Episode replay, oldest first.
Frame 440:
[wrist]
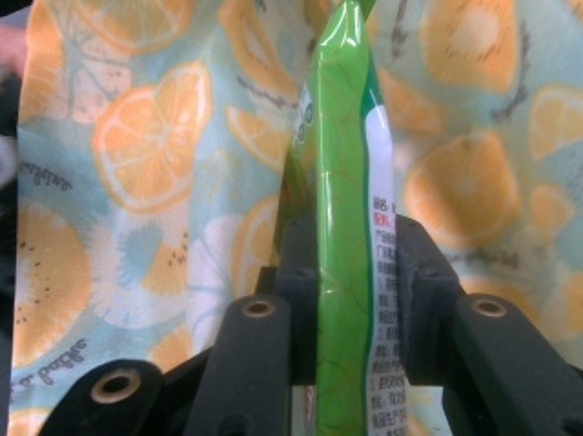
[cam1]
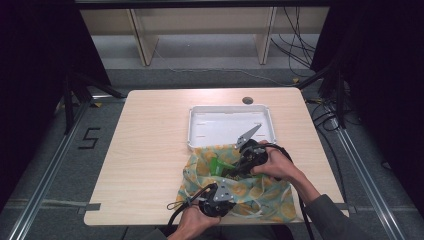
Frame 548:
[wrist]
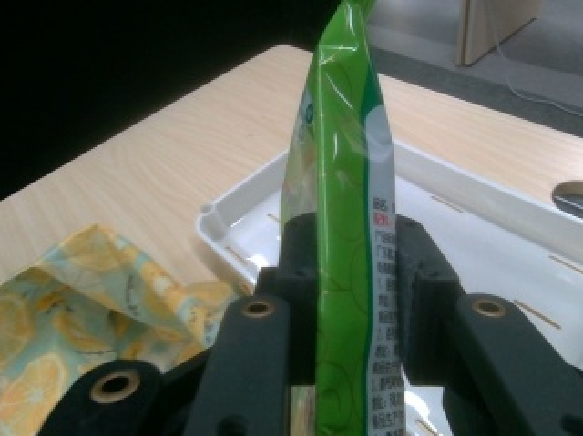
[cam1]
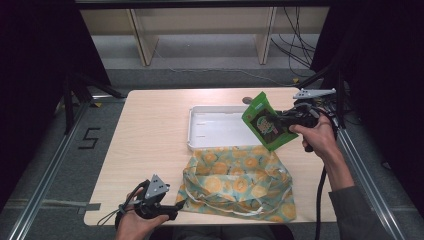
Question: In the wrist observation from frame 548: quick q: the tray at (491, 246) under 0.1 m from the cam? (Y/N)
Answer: N

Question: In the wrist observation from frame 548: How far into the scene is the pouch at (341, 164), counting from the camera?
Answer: 0.084 m

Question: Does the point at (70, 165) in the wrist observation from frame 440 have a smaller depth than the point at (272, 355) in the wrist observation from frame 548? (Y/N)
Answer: N

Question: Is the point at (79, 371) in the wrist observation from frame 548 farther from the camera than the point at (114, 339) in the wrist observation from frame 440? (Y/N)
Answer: Y

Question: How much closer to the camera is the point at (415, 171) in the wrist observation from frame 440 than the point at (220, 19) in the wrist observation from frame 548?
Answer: 0.556 m

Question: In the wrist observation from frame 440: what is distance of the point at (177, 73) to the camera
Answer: 0.142 m

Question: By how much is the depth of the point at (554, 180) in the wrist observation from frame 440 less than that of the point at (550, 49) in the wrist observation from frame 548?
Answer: 1.657 m

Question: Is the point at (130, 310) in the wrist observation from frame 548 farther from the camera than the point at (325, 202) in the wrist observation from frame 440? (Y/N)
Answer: Y

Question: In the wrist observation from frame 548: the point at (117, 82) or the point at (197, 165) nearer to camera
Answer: the point at (197, 165)

